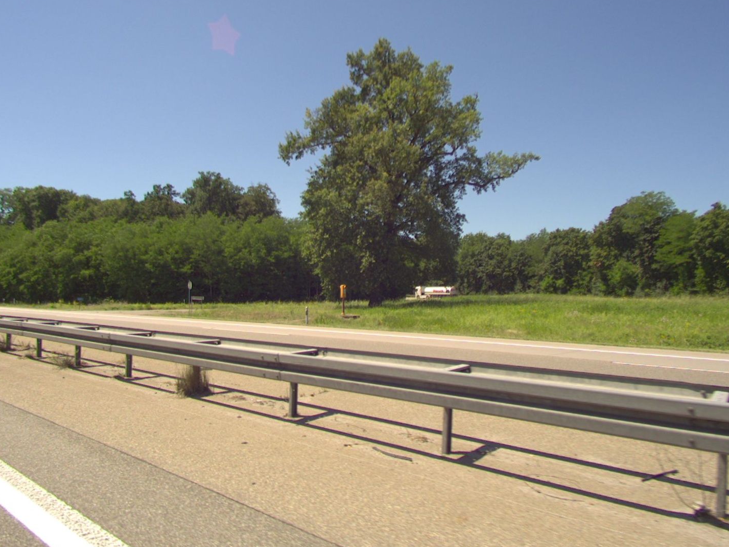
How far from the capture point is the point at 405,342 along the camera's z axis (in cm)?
1839

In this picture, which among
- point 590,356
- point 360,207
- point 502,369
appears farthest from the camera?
point 360,207

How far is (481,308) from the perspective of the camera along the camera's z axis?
34.1m

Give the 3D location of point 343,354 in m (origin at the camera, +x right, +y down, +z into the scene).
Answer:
(-0.54, 2.00, 12.93)

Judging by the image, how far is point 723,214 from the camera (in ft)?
266

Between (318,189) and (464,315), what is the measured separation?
17.6 m

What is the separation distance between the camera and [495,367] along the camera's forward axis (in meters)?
11.3

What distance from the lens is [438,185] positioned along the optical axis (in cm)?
4353

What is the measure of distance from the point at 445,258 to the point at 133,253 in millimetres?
53429

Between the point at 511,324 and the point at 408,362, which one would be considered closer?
the point at 408,362

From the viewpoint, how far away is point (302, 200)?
4523 cm

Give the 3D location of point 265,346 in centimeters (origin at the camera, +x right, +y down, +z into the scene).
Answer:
(-292, 211, 1490)

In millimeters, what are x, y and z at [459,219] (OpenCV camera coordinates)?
(8726, -4831, 47850)

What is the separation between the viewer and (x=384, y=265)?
46.0 metres

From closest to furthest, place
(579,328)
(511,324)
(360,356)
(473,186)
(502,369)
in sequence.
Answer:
1. (502,369)
2. (360,356)
3. (579,328)
4. (511,324)
5. (473,186)

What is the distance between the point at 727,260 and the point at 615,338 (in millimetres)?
70683

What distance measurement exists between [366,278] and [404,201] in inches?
270

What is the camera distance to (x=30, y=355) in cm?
1125

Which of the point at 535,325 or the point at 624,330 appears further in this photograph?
the point at 535,325

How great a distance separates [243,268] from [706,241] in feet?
232

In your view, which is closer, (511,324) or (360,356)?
(360,356)

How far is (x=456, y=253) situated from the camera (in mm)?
43966

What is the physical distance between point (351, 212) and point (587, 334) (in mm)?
25553
